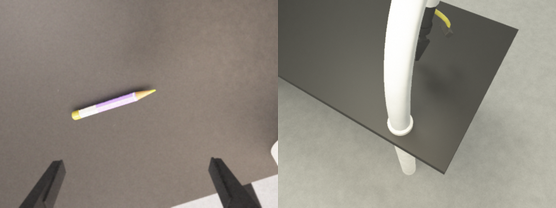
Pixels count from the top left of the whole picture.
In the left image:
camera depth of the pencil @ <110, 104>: 0.21 metres
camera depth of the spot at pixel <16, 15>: 0.15 metres
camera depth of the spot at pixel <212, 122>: 0.24 metres
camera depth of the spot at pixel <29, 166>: 0.31 metres
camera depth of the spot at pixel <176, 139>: 0.26 metres
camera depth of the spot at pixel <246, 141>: 0.27 metres
